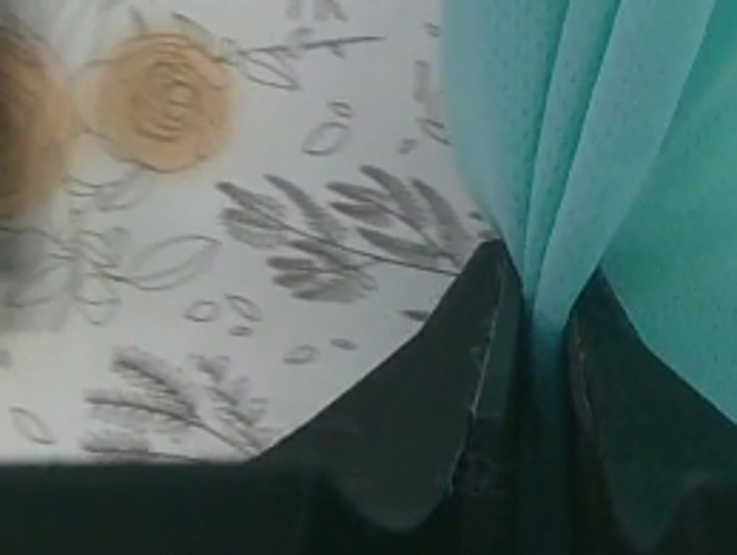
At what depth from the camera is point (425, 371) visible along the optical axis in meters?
0.099

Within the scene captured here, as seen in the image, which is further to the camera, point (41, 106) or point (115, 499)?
point (41, 106)

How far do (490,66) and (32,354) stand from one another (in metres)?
0.142

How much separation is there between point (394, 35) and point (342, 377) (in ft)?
0.206

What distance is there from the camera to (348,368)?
210 millimetres

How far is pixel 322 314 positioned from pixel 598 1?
10.2 cm

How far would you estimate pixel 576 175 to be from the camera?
12.6 cm

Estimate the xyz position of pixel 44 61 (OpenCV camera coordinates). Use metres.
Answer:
(-0.062, -0.043, 0.226)

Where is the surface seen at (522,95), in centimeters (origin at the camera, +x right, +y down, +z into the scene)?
(1.8, -2.1, 12.6)

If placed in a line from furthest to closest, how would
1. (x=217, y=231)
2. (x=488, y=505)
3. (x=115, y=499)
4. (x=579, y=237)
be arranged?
(x=217, y=231) > (x=579, y=237) > (x=488, y=505) > (x=115, y=499)

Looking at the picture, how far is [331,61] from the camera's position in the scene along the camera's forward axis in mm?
201

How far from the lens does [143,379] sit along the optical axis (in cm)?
22.9

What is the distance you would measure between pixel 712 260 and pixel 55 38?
13.8 centimetres

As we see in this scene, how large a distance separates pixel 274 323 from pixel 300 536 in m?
0.181

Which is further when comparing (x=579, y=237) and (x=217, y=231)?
(x=217, y=231)

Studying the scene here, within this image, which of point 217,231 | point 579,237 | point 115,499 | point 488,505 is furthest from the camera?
point 217,231

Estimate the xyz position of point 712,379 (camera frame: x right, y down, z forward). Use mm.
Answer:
(48, 15, 154)

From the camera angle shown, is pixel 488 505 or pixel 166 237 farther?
pixel 166 237

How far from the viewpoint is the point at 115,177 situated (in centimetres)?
22.4

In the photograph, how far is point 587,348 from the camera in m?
0.103

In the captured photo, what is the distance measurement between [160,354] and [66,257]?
2.7 centimetres

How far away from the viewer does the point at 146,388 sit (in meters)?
0.229

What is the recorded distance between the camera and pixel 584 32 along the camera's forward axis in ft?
0.400
